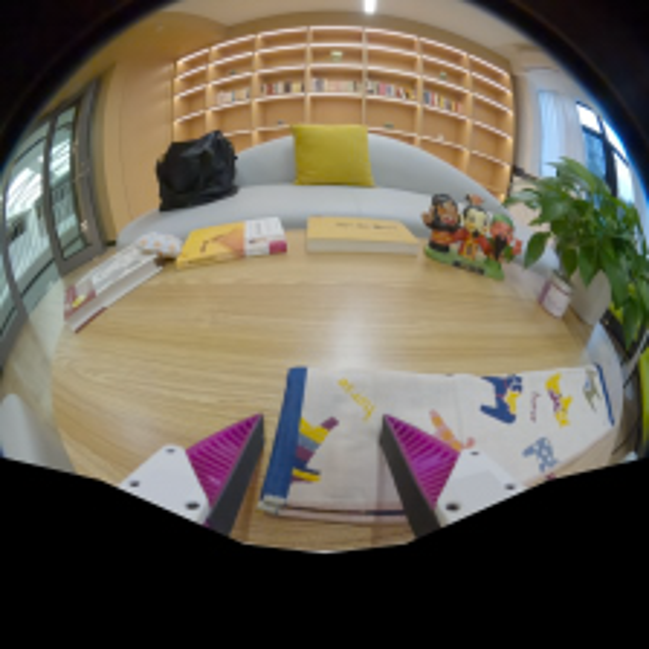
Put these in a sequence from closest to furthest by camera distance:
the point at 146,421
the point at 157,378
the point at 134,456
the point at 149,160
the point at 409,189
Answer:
the point at 134,456 < the point at 146,421 < the point at 157,378 < the point at 409,189 < the point at 149,160

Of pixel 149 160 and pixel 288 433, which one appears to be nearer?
pixel 288 433

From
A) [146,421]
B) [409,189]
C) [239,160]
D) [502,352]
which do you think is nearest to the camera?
[146,421]

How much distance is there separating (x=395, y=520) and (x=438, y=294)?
1.014 ft

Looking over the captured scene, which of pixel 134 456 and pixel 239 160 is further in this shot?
pixel 239 160

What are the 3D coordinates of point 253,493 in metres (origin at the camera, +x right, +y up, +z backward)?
(-0.053, -0.126, -0.151)

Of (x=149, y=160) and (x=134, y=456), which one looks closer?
(x=134, y=456)

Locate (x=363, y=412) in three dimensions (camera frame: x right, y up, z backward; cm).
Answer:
(3.3, -7.6, -20.6)

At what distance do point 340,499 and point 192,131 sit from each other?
3439mm

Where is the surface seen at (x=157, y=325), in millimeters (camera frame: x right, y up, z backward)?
(-220, -3, -281)

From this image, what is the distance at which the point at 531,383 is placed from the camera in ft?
0.72

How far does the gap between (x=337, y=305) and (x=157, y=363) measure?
23.0 centimetres

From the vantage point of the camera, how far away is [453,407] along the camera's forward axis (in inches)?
8.08

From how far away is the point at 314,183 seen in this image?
1.13m

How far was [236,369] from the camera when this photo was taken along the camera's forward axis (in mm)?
240

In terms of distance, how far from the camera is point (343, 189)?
3.479 ft

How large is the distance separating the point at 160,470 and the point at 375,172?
1463 mm

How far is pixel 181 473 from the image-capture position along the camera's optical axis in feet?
0.25

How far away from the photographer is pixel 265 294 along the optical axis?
1.104 ft

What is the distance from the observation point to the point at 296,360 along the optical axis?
252mm

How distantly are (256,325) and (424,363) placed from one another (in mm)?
192

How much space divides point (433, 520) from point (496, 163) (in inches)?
134.67

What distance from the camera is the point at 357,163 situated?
1093 mm
